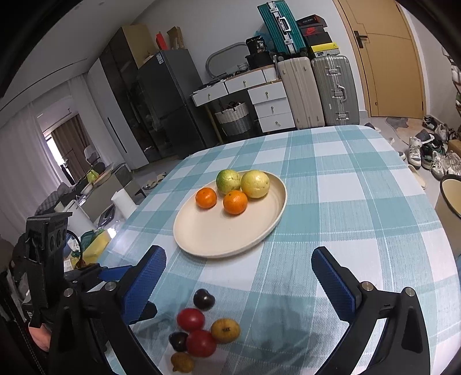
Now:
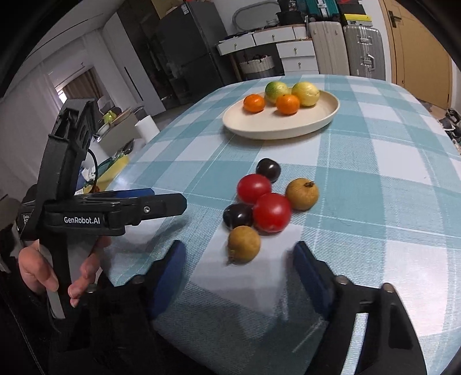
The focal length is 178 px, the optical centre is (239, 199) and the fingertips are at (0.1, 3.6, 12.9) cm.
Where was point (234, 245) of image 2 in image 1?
[174, 364]
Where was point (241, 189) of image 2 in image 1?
[180, 320]
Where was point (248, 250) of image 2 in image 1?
[184, 369]
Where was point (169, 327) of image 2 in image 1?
out of view
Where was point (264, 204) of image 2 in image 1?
[195, 338]
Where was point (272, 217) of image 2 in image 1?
[200, 349]
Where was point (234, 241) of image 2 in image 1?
[174, 362]
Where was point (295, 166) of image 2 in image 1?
[232, 290]
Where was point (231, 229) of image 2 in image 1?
[174, 350]
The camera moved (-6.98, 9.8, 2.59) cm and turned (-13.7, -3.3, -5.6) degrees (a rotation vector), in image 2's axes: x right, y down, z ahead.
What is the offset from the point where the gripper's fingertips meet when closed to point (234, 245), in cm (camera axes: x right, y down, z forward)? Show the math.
In image 1: (174, 364)
Lens distortion: too large to triangulate
Estimated depth ≈ 12.7 cm
Right of the camera = (x − centre x) × depth / focal length = (234 − 239) × 12.7 / 178 = -0.4 cm
Down from the camera = (y − centre y) × depth / focal length = (245 − 199) × 12.7 / 178 = 3.3 cm
Offset = (right, down, depth) − fingertips = (-0.4, 3.3, 12.7) − (0.1, 3.6, 12.9) = (-0.5, -0.3, -0.2) cm
Between the fingers? yes
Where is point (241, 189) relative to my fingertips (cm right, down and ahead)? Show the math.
In image 1: (180, 320)
Lens distortion: too large to triangulate
Estimated depth ≈ 16.3 cm
Right of the camera = (x − centre x) × depth / focal length = (241 − 239) × 16.3 / 178 = 0.2 cm
Down from the camera = (y − centre y) × depth / focal length = (189 − 199) × 16.3 / 178 = -0.9 cm
Offset = (right, down, depth) − fingertips = (0.2, -0.9, 16.3) − (0.1, 3.6, 12.9) = (0.1, -4.5, 3.4) cm
Between the fingers? no
